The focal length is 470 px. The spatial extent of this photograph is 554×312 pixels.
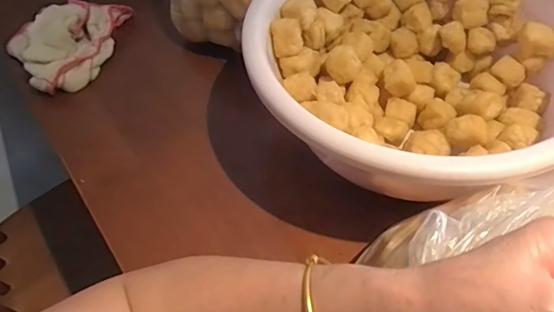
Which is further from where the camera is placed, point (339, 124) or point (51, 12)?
point (51, 12)

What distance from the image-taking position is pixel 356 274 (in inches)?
9.78

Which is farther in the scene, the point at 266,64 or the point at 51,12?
the point at 51,12

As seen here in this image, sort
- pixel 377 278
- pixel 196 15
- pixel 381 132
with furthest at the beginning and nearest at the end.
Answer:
pixel 196 15 → pixel 381 132 → pixel 377 278

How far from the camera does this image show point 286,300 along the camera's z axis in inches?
10.69

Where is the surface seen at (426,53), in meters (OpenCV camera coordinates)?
(0.173, -0.118, 0.522)

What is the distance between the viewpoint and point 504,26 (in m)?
0.491

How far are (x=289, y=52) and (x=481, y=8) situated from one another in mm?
223

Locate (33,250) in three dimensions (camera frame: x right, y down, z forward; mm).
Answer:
(-407, 158, 827)

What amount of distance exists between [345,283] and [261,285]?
0.060 m

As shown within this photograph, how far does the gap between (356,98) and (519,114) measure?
16.4 cm

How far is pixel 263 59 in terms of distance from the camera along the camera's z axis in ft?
1.328

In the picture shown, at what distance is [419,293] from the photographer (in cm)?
22.1

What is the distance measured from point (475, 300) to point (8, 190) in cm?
112.0

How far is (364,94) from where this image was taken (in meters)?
0.463

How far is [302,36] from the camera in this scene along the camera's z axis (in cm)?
48.3

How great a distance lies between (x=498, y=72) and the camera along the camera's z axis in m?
0.474

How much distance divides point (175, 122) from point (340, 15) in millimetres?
221

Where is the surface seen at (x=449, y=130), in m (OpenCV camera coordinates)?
(0.172, -0.025, 0.449)

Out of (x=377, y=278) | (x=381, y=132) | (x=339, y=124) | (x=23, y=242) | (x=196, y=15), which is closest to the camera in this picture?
(x=377, y=278)

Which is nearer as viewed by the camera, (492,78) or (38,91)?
(492,78)

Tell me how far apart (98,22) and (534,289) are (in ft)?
1.916

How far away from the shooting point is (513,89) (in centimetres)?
47.5
